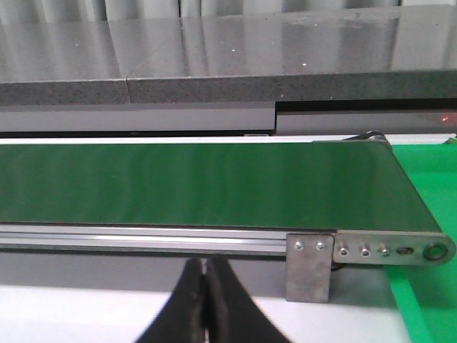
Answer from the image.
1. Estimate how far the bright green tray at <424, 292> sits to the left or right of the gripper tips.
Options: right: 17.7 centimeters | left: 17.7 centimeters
right: 17.7 centimeters
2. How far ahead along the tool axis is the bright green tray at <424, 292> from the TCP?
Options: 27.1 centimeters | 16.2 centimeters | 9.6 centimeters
16.2 centimeters
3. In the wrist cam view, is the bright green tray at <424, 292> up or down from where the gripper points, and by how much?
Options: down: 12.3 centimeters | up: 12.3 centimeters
down: 12.3 centimeters
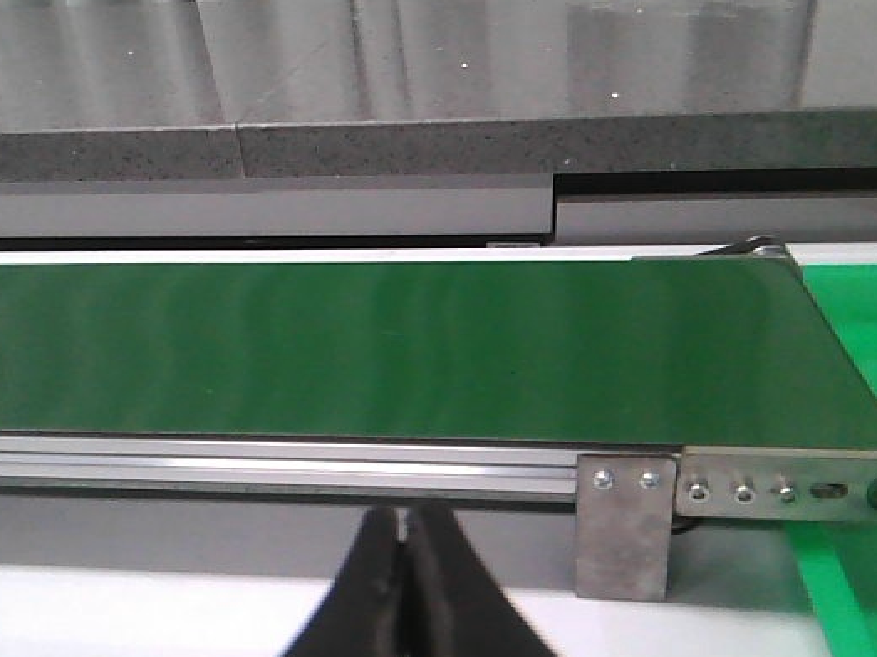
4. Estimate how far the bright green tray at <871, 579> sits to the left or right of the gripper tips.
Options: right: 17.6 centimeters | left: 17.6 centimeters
right: 17.6 centimeters
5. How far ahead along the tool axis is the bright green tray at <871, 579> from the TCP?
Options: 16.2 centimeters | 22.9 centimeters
16.2 centimeters
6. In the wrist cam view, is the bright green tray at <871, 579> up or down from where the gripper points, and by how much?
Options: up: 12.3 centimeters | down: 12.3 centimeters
down: 12.3 centimeters
